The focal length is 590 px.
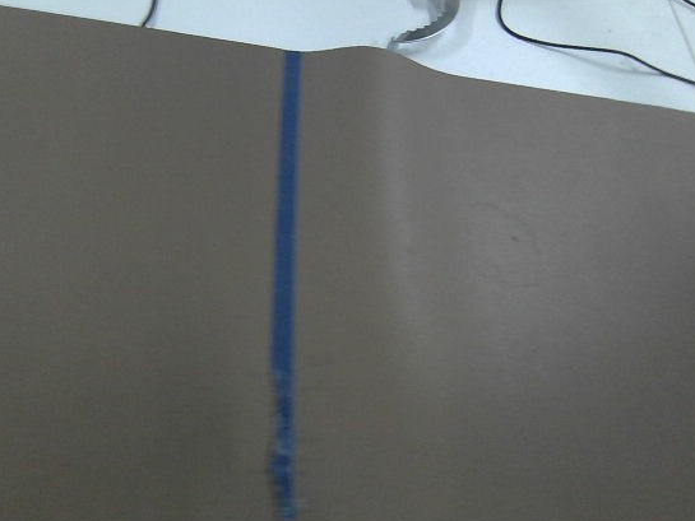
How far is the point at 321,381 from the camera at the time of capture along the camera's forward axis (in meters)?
0.259

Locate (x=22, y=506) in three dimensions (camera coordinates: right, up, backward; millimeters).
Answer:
(-119, -90, -216)

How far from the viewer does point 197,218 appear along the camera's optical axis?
11.34 inches

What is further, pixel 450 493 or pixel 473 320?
pixel 473 320

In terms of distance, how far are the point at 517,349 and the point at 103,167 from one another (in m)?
0.220

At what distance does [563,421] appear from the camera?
0.270 m

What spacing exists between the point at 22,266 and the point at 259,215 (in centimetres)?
10.8

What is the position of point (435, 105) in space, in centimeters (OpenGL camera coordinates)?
(5.3, 9.3, -35.4)

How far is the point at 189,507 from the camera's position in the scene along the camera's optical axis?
0.740 ft

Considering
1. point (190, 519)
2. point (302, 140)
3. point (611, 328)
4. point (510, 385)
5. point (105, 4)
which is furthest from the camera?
point (105, 4)

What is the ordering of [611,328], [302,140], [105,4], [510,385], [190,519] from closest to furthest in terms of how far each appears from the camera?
[190,519] → [510,385] → [611,328] → [302,140] → [105,4]

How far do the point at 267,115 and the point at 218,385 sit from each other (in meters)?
0.154

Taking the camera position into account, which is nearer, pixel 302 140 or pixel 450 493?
pixel 450 493

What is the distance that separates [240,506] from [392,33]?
1.440ft

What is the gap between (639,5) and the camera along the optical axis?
63.1 centimetres

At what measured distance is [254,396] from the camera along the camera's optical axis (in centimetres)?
25.1

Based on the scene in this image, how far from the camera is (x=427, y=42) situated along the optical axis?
542 millimetres

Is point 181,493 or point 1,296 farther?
point 1,296

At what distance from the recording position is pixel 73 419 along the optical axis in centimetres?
23.4

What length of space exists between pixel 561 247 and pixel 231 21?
350 mm

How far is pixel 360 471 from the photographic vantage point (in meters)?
0.243

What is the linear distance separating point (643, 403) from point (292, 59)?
10.41 inches

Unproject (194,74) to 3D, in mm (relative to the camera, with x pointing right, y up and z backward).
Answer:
(-86, 105, -333)
